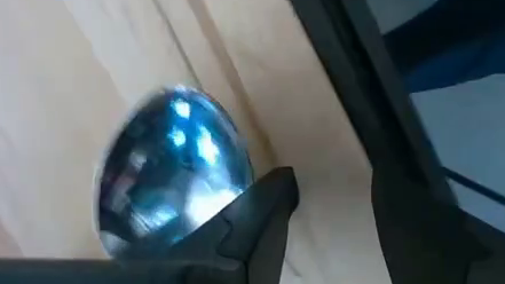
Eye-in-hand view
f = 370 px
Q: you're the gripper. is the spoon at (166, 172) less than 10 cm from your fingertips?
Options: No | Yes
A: Yes
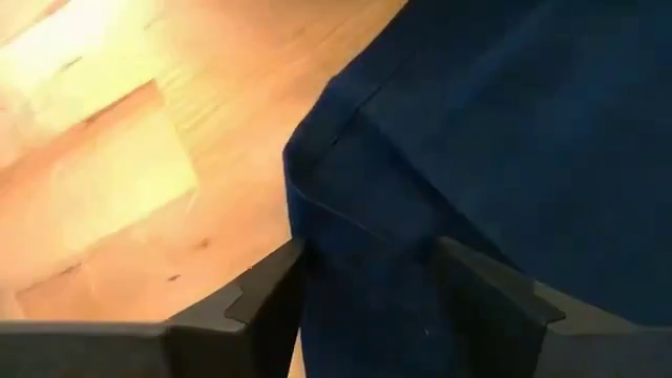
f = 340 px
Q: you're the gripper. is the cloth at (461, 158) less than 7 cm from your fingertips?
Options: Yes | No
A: Yes
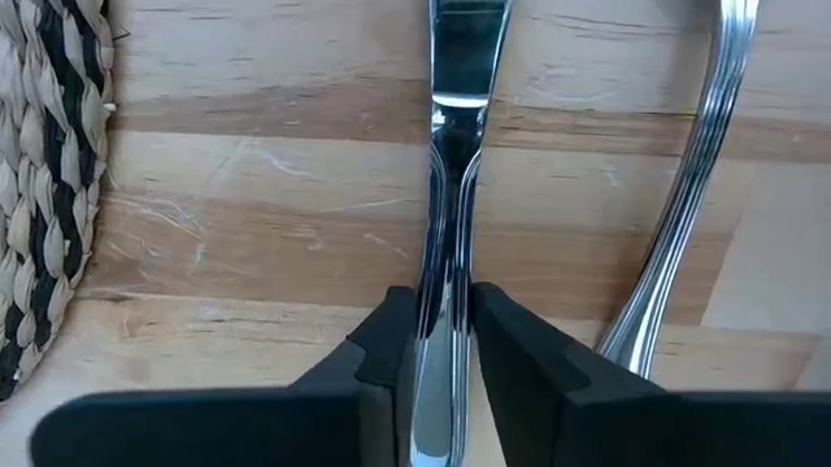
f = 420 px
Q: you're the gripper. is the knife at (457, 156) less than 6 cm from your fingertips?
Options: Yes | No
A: Yes
